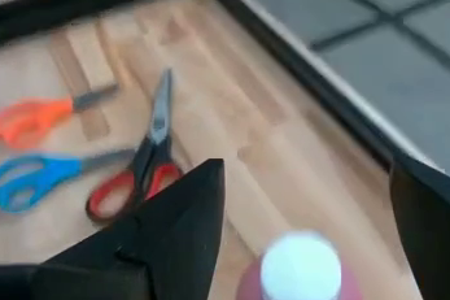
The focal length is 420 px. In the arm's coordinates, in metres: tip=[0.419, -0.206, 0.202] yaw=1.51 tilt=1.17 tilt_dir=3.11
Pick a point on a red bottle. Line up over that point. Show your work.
Red bottle: pixel (297, 294)
Going straight down, the gripper lands at: (317, 268)
Gap right in the image: about -0.007 m
Gap up in the image: about -0.008 m
Image right, in the arm's axes = (cos(yaw), sin(yaw)) = (cos(1.51), sin(1.51)) = (0.061, 0.998)
Image up, in the arm's axes = (-sin(yaw), cos(yaw)) = (-0.998, 0.061)
Move = gap right * image right + gap up * image up = -0.007 * (0.061, 0.998) + (-0.008) * (-0.998, 0.061) = (0.008, -0.007) m
Target = tip + move = (0.419, -0.206) + (0.008, -0.007) = (0.427, -0.213) m
Distance to move = sqrt(0.008^2 + (-0.007)^2) = 0.011 m
Lined up before moving (within 0.02 m)? 0.011 < 0.02, so yes
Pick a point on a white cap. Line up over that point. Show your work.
White cap: pixel (300, 261)
Going straight down, the gripper lands at: (317, 268)
Gap right in the image: about -0.006 m
Gap up in the image: about 0.002 m
Image right, in the arm's axes = (cos(yaw), sin(yaw)) = (cos(1.51), sin(1.51)) = (0.061, 0.998)
Image up, in the arm's axes = (-sin(yaw), cos(yaw)) = (-0.998, 0.061)
Move = gap right * image right + gap up * image up = -0.006 * (0.061, 0.998) + 0.002 * (-0.998, 0.061) = (-0.002, -0.006) m
Target = tip + move = (0.419, -0.206) + (-0.002, -0.006) = (0.417, -0.212) m
Distance to move = sqrt((-0.002)^2 + (-0.006)^2) = 0.006 m
Lined up before moving (within 0.02 m)? 0.006 < 0.02, so yes
